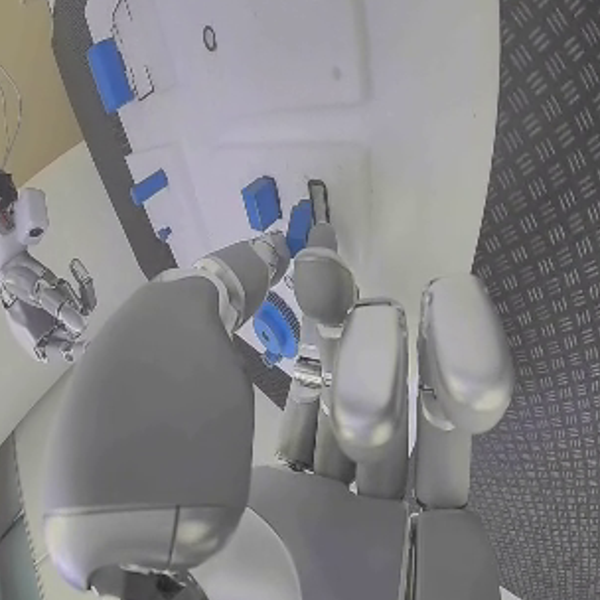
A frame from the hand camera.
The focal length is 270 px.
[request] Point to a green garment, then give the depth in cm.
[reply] I don't see the green garment anywhere in the frame.
[request] please estimate depth for the blue peg at pixel (277, 328)
[reply] Approximately 23.1 cm.
[request] how far is pixel (474, 186) from pixel (190, 75) in real life
[reply] Approximately 17.5 cm.
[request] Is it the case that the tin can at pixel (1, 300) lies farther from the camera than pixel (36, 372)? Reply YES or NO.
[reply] There isn't a tin can in this view.
